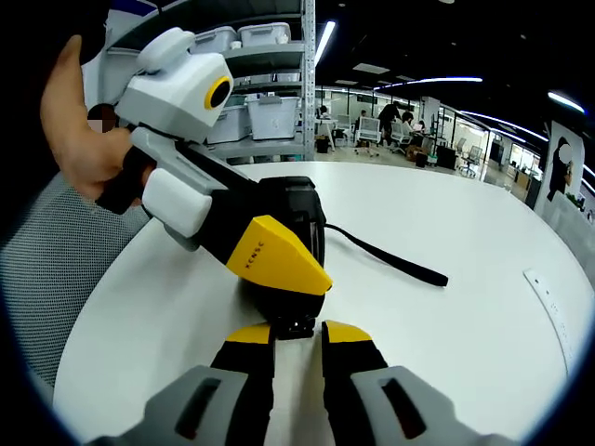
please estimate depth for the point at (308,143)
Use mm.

877

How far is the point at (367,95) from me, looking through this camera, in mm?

4740

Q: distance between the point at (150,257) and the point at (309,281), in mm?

207

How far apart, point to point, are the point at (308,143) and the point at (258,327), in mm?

915

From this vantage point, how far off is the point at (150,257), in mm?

181

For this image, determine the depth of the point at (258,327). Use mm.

93

